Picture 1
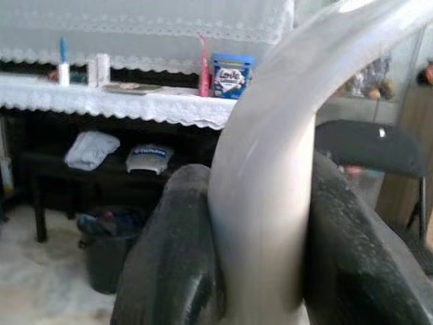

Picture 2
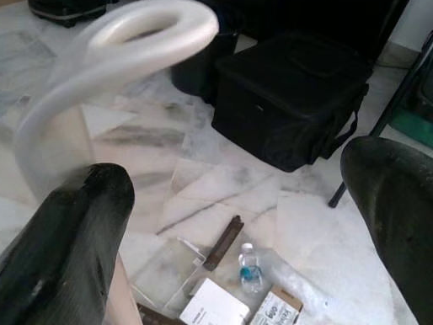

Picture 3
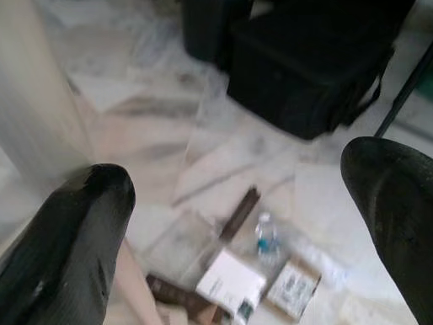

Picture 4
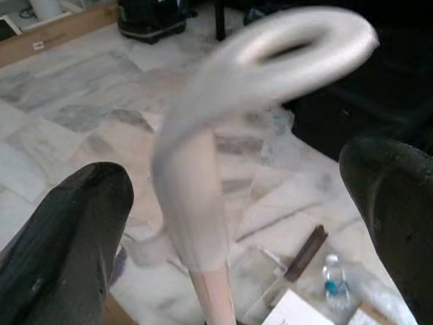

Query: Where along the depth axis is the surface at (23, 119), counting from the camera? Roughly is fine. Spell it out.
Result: One thousand two hundred sixty-two millimetres.
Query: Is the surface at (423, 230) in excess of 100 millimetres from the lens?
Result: No.
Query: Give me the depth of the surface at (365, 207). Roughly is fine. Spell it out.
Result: Ninety millimetres.
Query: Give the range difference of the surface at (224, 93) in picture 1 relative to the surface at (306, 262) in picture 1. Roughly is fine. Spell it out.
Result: One thousand two hundred sixty-two millimetres.
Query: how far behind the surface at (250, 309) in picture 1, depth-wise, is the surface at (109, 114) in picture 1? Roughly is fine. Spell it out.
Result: One thousand two hundred seventy-four millimetres.
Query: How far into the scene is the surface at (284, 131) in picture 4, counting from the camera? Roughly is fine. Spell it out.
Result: One thousand one hundred fifty-seven millimetres.
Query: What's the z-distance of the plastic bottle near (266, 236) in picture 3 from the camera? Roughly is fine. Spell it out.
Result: Eight hundred six millimetres.
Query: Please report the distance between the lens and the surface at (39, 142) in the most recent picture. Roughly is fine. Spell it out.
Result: One thousand one hundred sixty-seven millimetres.
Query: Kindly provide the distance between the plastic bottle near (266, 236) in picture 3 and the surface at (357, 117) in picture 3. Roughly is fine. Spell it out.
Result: Five hundred sixty millimetres.
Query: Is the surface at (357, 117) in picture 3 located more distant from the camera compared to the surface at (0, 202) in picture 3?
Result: Yes.
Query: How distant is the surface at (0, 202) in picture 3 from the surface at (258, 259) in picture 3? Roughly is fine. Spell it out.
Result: Six hundred sixty millimetres.
